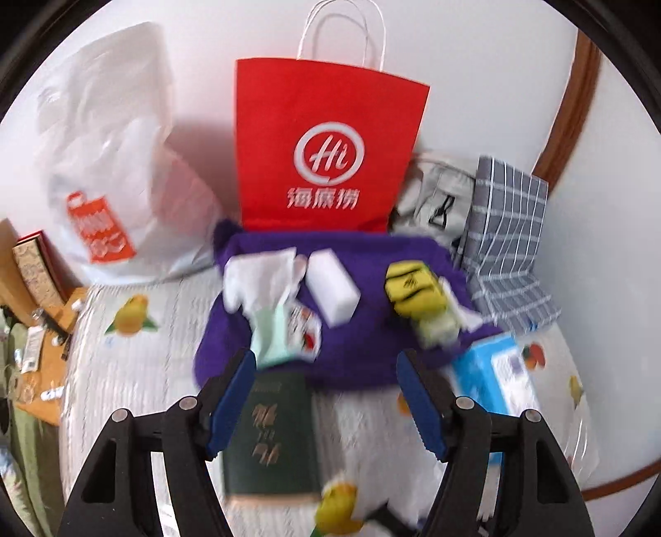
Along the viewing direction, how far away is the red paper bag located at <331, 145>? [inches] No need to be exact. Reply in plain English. Along the camera's viewing axis, the red paper bag located at <331, 145> is 11 inches out.
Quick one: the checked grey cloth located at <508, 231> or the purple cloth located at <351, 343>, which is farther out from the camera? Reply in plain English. Between the purple cloth located at <351, 343> and the checked grey cloth located at <508, 231>, the object deeper in the scene is the checked grey cloth.
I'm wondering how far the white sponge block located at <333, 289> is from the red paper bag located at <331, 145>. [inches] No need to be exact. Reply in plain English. Going straight from the red paper bag located at <331, 145> to the white sponge block located at <333, 289> covers 7 inches.
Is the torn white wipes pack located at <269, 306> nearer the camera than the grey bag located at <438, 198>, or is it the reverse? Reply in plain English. Comparing the torn white wipes pack located at <269, 306> with the grey bag located at <438, 198>, the nearer to the camera is the torn white wipes pack.
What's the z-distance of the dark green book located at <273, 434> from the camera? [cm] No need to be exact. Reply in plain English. Relative to the camera, the dark green book located at <273, 434> sits at a depth of 17 centimeters.
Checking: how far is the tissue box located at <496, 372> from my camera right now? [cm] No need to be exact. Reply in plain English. The z-distance from the camera to the tissue box located at <496, 372> is 24 centimeters.
